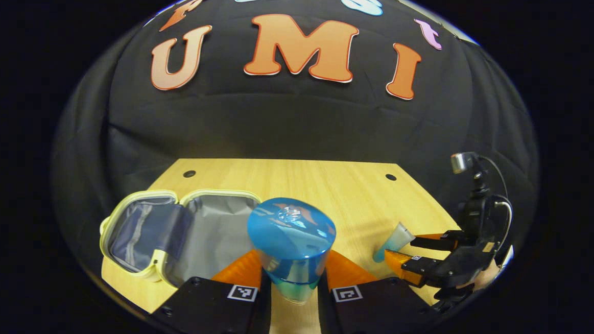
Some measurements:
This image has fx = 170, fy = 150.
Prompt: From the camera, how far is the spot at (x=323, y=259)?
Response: around 6.9 centimetres

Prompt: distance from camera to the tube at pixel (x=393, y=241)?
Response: around 25.6 centimetres

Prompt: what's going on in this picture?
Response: a gripper with orange fingers holds a shiny blue object over a wooden table, with an open case on the left, another gripper by a small light blue item on the right, and big letters on a black cloth behind.

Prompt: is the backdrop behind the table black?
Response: yes, there's a black cloth behind it.

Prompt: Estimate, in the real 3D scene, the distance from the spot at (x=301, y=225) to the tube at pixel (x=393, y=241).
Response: around 29.8 centimetres

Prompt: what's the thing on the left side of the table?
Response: it's an open case with a pale yellow rim and a see-through lid.

